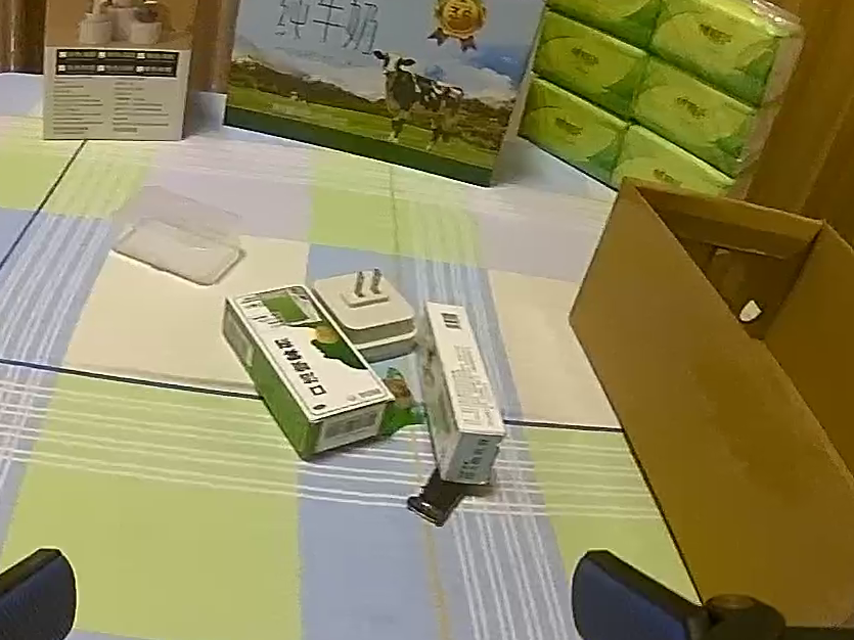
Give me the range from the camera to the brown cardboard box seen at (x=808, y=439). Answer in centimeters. Roughly 30.5 cm
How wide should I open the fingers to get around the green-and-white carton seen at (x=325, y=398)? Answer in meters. Roughly 0.060 m
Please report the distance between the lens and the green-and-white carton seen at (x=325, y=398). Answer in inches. Roughly 16.2 in
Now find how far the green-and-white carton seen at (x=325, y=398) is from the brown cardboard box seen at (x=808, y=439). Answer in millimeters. Roughly 249 mm
